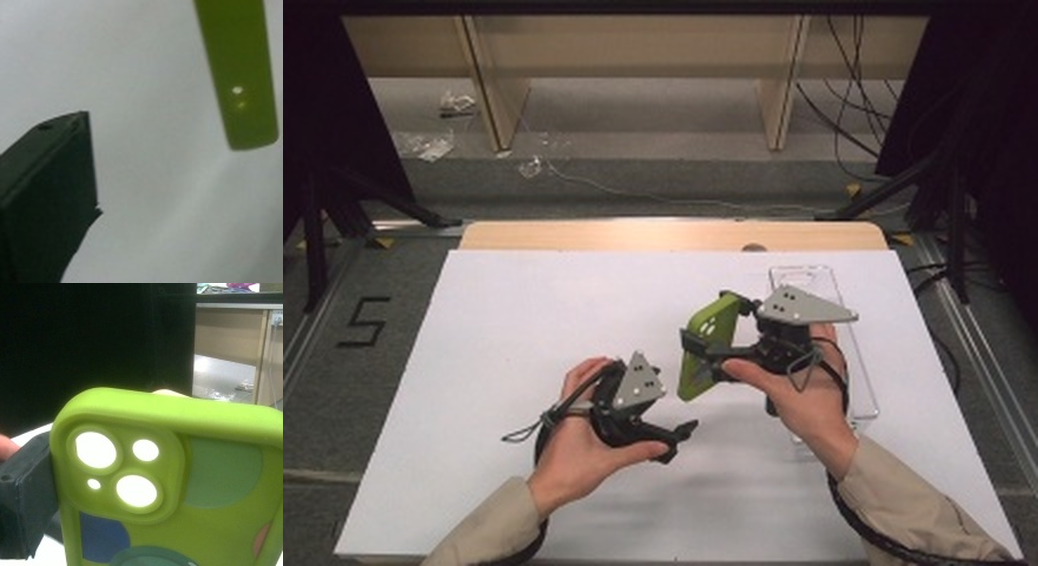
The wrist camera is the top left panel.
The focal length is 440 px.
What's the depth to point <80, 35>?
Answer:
10.6 inches
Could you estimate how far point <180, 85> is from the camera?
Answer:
9.1 inches
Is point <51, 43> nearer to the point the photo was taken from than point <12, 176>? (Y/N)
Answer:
N
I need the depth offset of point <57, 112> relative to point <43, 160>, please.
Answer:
6.1 inches
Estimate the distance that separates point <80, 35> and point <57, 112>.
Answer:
2.2 inches
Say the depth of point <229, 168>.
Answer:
7.8 inches
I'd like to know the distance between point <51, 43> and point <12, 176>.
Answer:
8.1 inches
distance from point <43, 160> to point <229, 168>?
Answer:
5.0 inches
